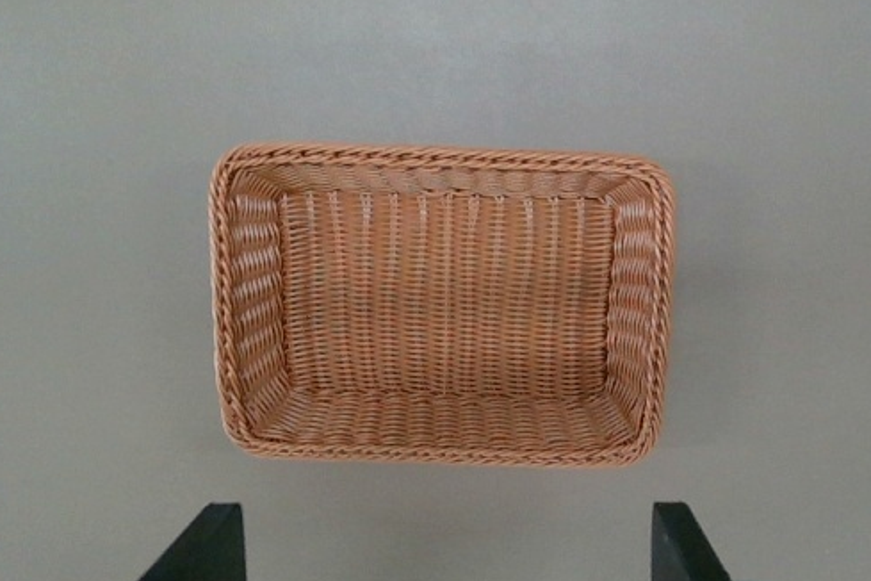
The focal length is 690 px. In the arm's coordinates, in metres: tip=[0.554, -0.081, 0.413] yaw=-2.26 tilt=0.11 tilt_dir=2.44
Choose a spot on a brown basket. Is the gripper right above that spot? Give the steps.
Brown basket: pixel (426, 303)
Going straight down, the gripper lands at: (481, 235)
Gap right in the picture ≈ -0.047 m
Gap up in the picture ≈ -0.056 m
Picture right, in the arm's axes = (cos(yaw), sin(yaw)) = (cos(-2.26), sin(-2.26)) = (-0.636, -0.772)
Picture up, in the arm's axes = (-sin(yaw), cos(yaw)) = (0.772, -0.636)
Move = gap right · picture right + gap up · picture up = -0.047 · (-0.636, -0.772) + (-0.056) · (0.772, -0.636) = (-0.013, 0.072) m
Goal = tip + move = (0.554, -0.081) + (-0.013, 0.072) = (0.541, -0.009) m
Length of the move = √((-0.013)² + 0.072²) = 0.073 m
Lined up (within 0.02 m)? 0.073 ≥ 0.02, so no
